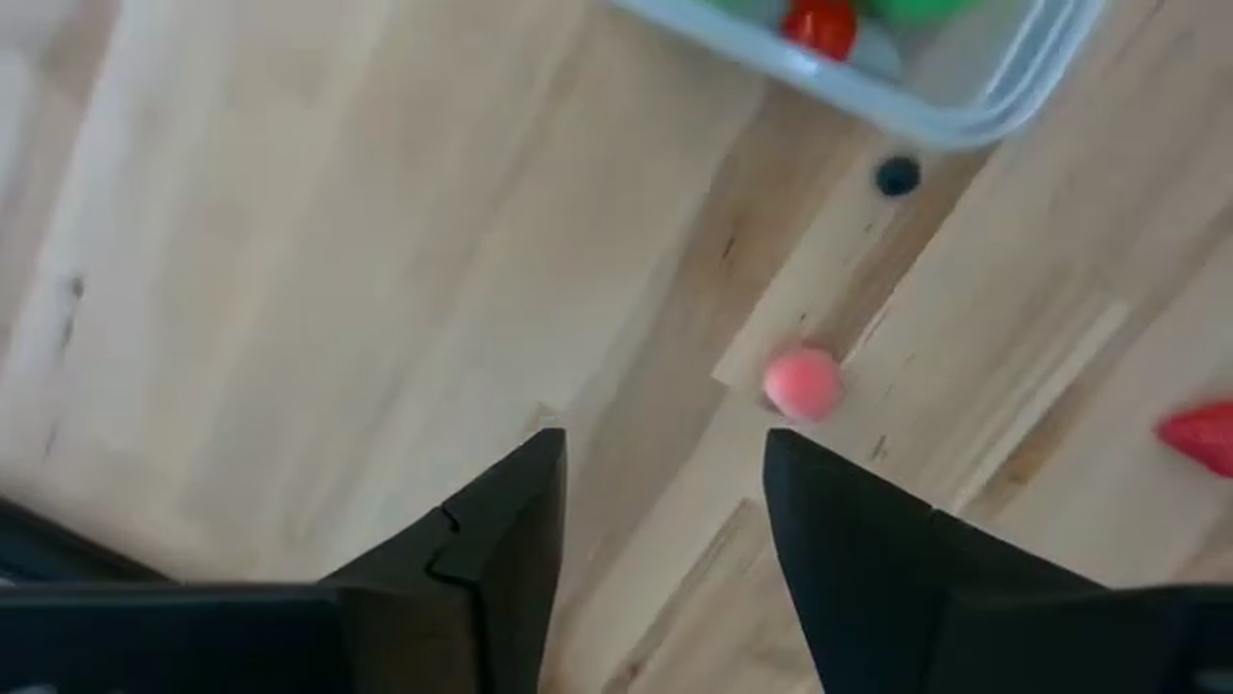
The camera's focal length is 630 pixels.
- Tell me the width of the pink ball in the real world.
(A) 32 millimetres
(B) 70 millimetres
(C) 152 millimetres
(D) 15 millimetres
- (A) 32 millimetres
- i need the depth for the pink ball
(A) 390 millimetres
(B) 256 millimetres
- (B) 256 millimetres
